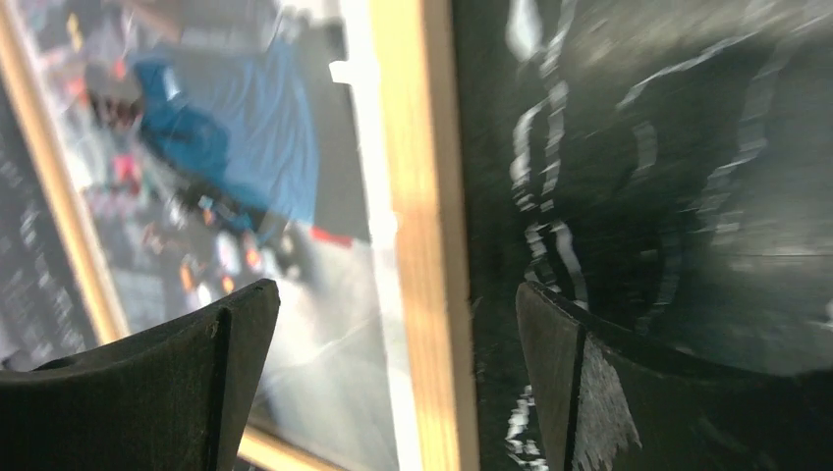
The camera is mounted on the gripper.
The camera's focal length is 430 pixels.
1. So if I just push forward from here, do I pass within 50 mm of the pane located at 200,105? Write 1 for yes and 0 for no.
0
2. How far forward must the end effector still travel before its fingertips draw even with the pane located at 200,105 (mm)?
About 117 mm
